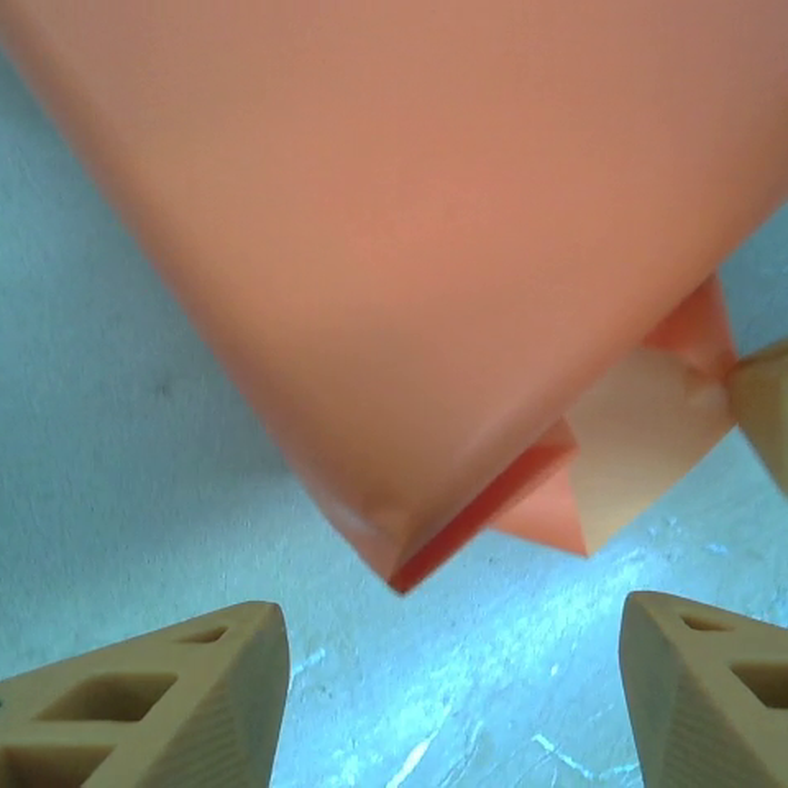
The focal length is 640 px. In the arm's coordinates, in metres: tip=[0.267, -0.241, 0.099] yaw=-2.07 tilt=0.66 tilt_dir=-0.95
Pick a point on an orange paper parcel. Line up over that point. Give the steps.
Orange paper parcel: at (444, 225)
Spot straight below the gripper: (413, 598)
Error right in the picture ≈ 0.003 m
Error up in the picture ≈ 0.064 m
Picture right, in the arm's axes = (cos(yaw), sin(yaw)) = (cos(-2.07), sin(-2.07)) = (-0.479, -0.878)
Picture up, in the arm's axes = (-sin(yaw), cos(yaw)) = (0.878, -0.479)
Move = error right × picture right + error up × picture up = 0.003 × (-0.479, -0.878) + 0.064 × (0.878, -0.479) = (0.055, -0.033) m
Target = tip + move = (0.267, -0.241) + (0.055, -0.033) = (0.322, -0.274) m
Distance to move = √(0.055² + (-0.033)²) = 0.064 m
Lined up before moving (within 0.02 m)? 0.064 ≥ 0.02, so no
